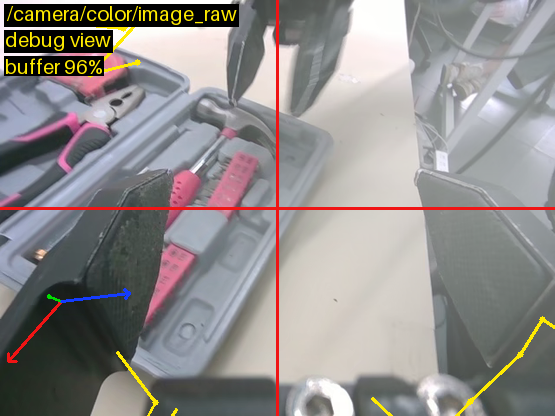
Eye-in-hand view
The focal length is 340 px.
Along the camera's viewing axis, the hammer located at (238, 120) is 26.2 cm out.
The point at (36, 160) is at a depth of 22.0 cm.
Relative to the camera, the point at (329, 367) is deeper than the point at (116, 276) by 9.6 cm.
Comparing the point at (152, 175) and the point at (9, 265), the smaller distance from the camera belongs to the point at (152, 175).
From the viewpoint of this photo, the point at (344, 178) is 24.9 cm away.
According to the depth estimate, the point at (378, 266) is 20.1 cm from the camera.
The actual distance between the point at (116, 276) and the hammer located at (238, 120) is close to 21.4 cm.
